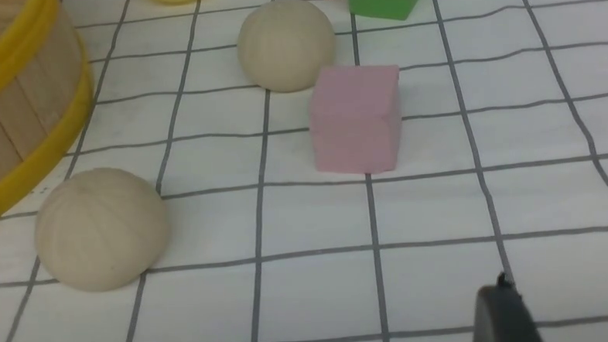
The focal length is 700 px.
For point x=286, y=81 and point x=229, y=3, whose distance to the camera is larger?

Point x=229, y=3

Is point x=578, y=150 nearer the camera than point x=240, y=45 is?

Yes

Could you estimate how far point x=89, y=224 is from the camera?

About 0.286 meters

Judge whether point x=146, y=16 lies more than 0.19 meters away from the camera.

Yes

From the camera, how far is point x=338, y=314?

About 0.281 meters

